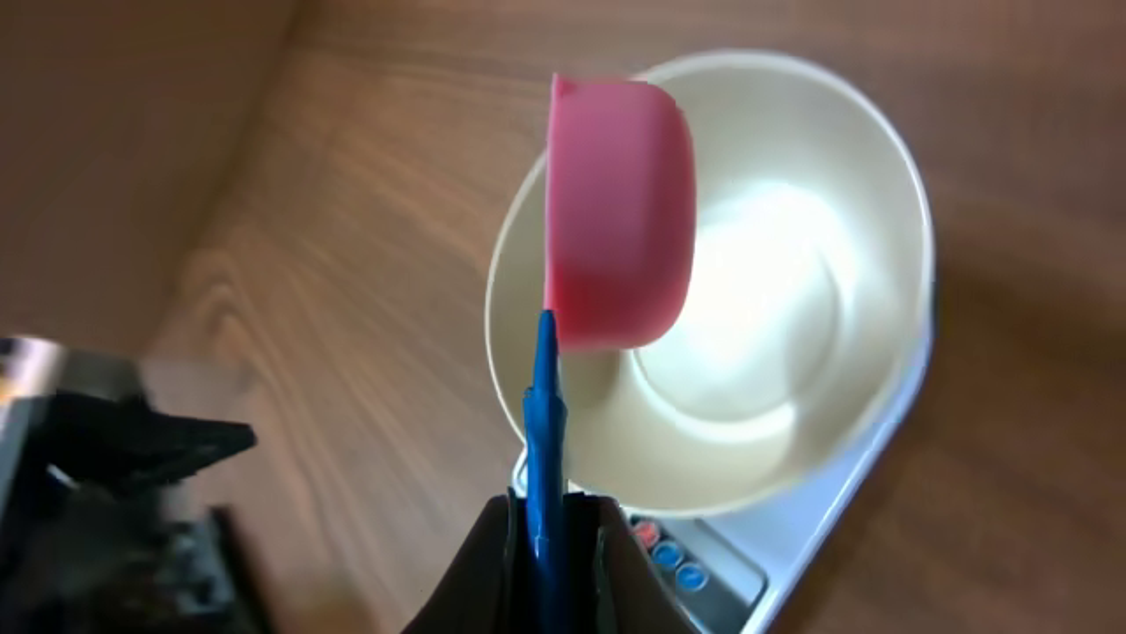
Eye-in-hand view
Between the white bowl @ (716, 411) and the scale @ (729, 557), the distance is 6.3 centimetres.
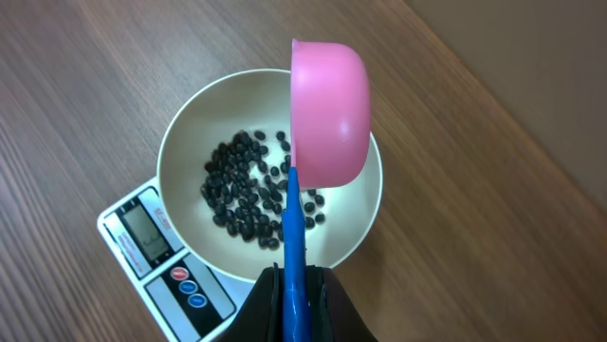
Between the scale @ (193, 297) and the display @ (153, 243), the distance is 6.1 centimetres.
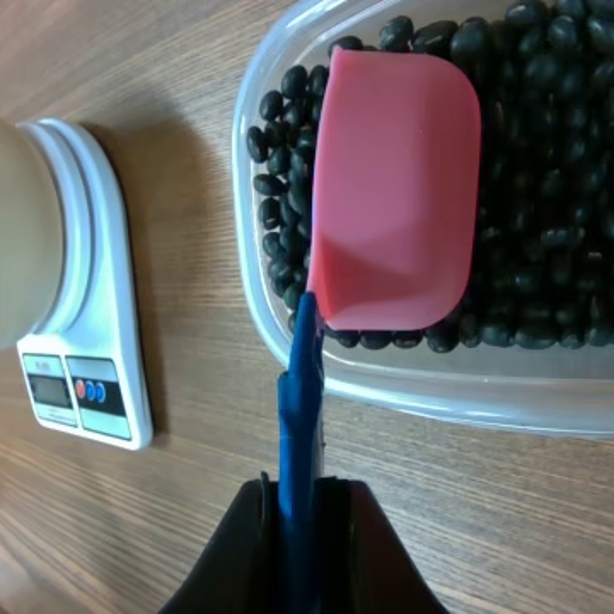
Between the scale @ (79, 350) and the pink scoop @ (401, 127), the distance is 30.5 centimetres.
